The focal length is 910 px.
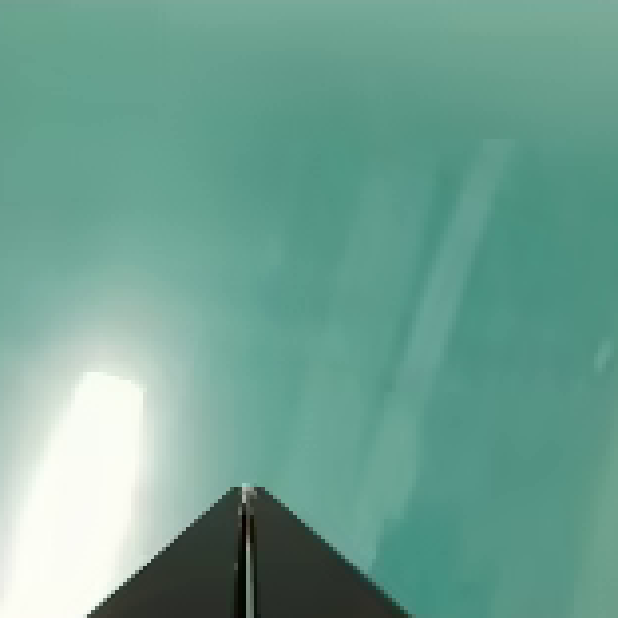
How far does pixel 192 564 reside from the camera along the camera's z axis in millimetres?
128

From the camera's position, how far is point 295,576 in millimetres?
127

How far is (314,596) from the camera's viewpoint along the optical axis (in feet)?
0.395

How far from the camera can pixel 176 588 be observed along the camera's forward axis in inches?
4.68

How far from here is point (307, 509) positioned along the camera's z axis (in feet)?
1.271

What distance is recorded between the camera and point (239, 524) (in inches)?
5.72
